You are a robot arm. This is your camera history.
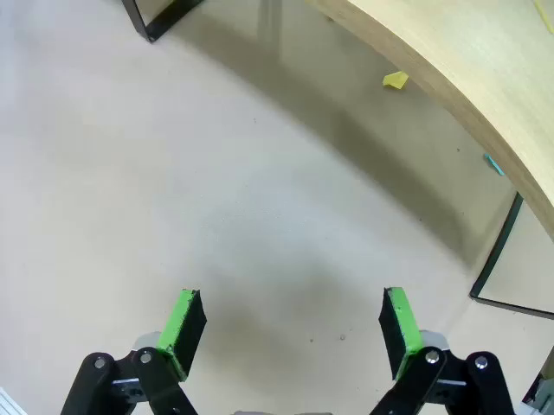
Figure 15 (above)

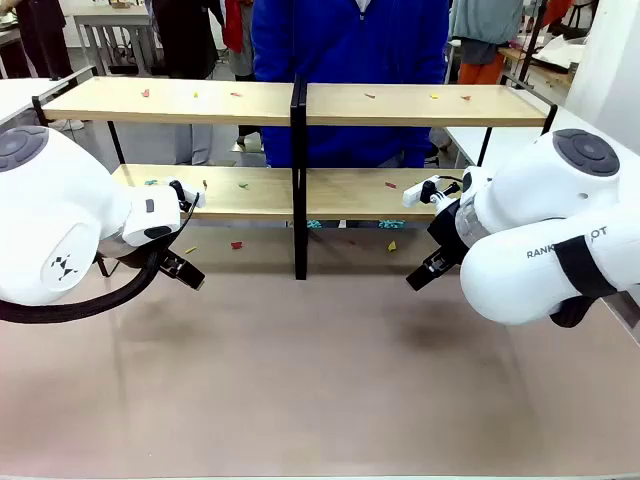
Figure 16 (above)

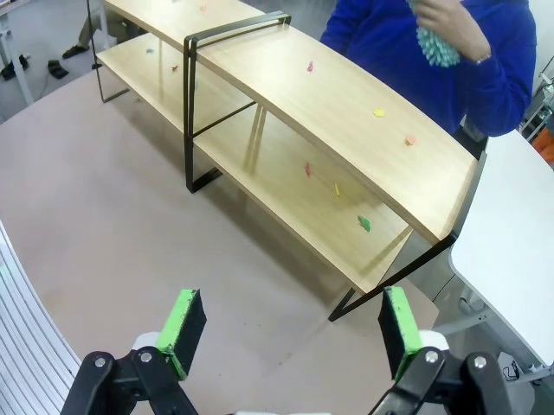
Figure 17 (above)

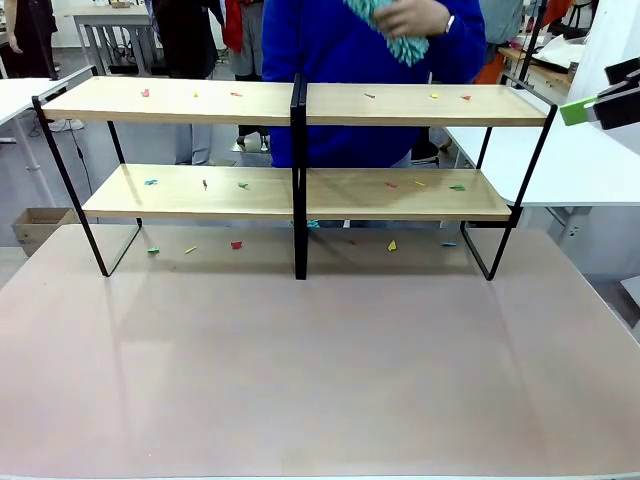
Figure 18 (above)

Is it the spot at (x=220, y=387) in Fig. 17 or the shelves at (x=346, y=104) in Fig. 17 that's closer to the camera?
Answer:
shelves at (x=346, y=104) in Fig. 17
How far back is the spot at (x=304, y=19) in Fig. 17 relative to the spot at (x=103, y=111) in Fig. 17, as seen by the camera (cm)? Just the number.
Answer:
222.3
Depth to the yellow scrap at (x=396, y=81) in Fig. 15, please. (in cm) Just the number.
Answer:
25.7
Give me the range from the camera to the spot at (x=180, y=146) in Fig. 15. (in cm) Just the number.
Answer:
24.3
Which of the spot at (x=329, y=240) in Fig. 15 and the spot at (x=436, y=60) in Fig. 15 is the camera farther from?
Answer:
spot at (x=329, y=240) in Fig. 15
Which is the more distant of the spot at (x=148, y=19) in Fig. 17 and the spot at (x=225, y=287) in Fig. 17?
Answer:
spot at (x=225, y=287) in Fig. 17
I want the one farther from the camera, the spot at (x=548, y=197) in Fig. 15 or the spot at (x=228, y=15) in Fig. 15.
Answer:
spot at (x=228, y=15) in Fig. 15
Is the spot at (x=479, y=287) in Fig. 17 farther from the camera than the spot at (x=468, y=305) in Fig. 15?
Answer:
Yes.
